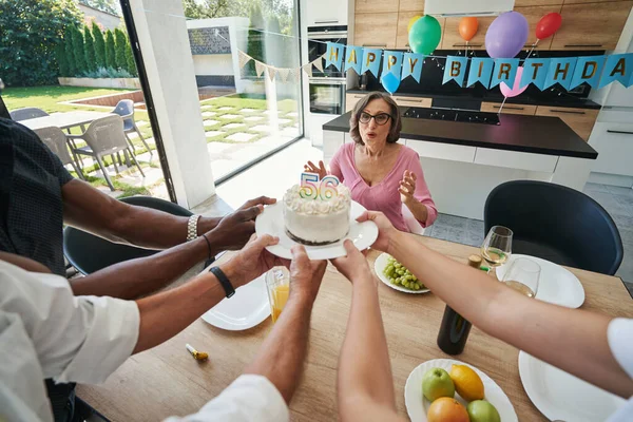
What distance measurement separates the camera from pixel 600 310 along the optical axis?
1.05m

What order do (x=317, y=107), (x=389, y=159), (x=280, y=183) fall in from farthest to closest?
(x=317, y=107)
(x=280, y=183)
(x=389, y=159)

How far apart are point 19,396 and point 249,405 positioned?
331mm

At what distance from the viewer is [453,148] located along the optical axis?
264cm

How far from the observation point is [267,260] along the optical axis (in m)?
1.10

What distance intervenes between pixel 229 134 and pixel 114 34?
2270mm

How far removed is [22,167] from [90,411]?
743 millimetres

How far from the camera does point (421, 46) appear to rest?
290 cm

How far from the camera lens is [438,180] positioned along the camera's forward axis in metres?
3.38

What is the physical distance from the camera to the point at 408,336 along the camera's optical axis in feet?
3.18

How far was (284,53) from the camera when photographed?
5602 mm

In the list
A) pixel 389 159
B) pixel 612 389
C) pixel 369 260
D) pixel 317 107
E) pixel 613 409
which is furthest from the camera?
pixel 317 107

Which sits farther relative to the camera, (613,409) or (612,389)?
(613,409)

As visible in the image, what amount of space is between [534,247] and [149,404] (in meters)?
2.01

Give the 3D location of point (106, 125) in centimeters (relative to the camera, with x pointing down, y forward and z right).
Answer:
(-84, 307, -206)

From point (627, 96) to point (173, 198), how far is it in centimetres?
549

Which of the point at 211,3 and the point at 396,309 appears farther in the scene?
the point at 211,3

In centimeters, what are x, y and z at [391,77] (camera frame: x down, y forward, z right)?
(-136, 321, 77)

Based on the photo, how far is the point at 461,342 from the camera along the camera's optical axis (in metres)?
0.90

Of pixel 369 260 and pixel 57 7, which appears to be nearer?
pixel 369 260

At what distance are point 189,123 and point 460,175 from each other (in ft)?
9.66

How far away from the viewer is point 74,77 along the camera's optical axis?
2643 mm

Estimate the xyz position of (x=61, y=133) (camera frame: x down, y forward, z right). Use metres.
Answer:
(-0.65, 2.64, -2.14)
